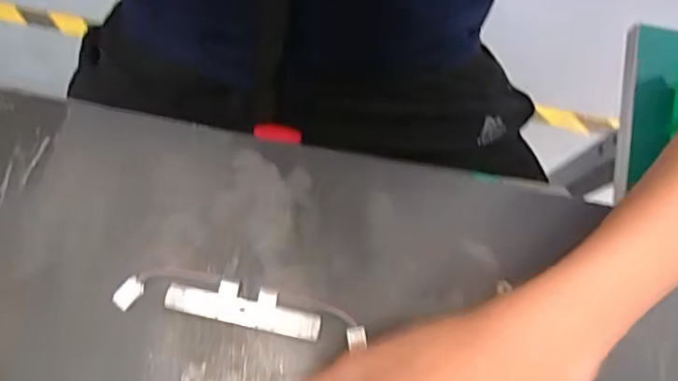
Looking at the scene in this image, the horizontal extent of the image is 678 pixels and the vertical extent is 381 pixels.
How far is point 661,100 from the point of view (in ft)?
1.715

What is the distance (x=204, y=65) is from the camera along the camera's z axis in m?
0.540

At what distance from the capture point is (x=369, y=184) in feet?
1.307

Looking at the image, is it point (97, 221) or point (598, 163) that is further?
point (598, 163)

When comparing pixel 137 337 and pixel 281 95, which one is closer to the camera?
pixel 137 337

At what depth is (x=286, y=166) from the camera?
0.395m

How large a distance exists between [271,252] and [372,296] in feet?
0.238

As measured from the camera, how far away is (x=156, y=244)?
0.379 metres

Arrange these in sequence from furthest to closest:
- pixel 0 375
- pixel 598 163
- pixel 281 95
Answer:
pixel 598 163, pixel 281 95, pixel 0 375

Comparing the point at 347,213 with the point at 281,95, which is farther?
the point at 281,95

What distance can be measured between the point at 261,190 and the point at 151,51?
0.816 ft

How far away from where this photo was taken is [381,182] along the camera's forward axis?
39.9 centimetres

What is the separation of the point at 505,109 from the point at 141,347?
433 mm

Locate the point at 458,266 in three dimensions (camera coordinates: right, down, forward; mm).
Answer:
(80, 51, 383)

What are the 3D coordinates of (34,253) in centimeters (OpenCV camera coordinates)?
(-20.3, 4.2, 38.1)

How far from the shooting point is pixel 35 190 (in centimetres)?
39.0

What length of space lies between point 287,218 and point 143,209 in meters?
0.098

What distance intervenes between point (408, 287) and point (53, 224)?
0.798ft

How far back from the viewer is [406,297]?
37.7 centimetres

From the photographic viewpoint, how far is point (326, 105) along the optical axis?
0.523m

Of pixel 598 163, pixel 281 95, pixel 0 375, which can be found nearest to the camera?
pixel 0 375

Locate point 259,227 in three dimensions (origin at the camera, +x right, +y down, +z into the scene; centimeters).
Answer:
(-5.4, 2.5, 38.4)

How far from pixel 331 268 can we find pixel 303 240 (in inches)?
1.05
